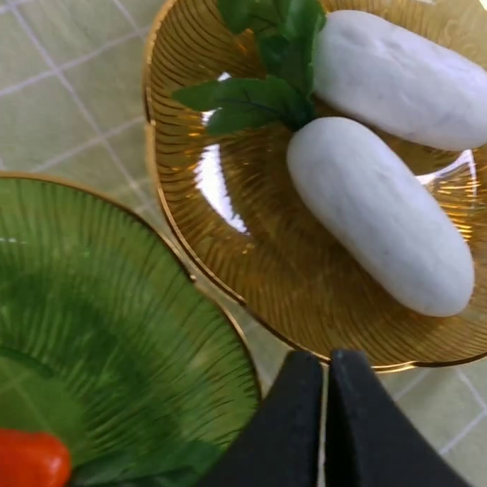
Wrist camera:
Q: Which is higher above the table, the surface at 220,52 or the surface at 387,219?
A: The surface at 387,219
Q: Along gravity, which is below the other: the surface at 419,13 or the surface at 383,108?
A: The surface at 419,13
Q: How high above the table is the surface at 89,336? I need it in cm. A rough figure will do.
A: 0cm
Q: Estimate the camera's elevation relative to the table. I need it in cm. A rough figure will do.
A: 32cm
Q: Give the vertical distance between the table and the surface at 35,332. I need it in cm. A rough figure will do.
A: 0cm
